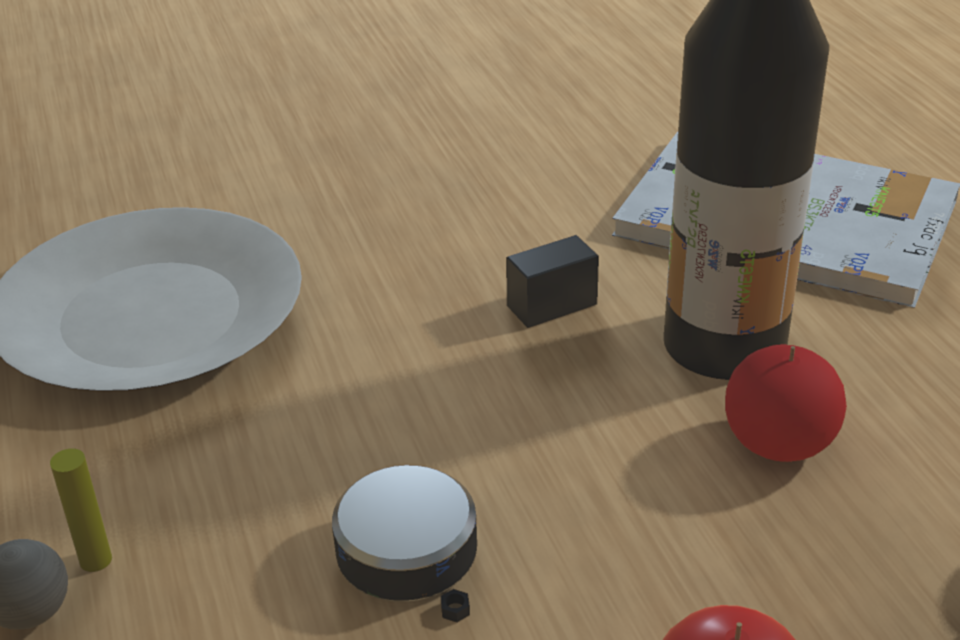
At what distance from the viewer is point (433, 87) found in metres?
1.295

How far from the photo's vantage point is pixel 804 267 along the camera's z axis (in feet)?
3.337

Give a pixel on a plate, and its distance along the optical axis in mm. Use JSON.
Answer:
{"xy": [145, 298], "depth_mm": 1021}

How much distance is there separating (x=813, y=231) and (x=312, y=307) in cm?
39.2

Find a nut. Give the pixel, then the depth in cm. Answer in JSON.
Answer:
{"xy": [453, 599], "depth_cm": 77.4}

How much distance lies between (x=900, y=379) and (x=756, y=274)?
0.457 ft

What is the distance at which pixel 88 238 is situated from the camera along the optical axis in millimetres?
1062

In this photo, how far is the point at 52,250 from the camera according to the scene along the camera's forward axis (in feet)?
3.431

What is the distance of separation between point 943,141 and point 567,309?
42.4 cm

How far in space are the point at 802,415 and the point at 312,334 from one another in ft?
1.192

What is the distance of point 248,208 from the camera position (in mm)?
1128

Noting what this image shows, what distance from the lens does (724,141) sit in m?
0.825

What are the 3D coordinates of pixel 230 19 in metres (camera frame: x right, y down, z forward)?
(-0.266, -0.321, 1.433)

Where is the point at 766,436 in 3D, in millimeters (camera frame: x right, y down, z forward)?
(177, 72, 830)

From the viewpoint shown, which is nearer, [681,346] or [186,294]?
[681,346]

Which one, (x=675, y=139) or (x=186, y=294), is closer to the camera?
(x=186, y=294)

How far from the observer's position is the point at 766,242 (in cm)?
86.4

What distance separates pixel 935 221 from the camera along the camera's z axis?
3.457 feet

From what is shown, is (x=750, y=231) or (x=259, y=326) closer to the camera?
(x=750, y=231)
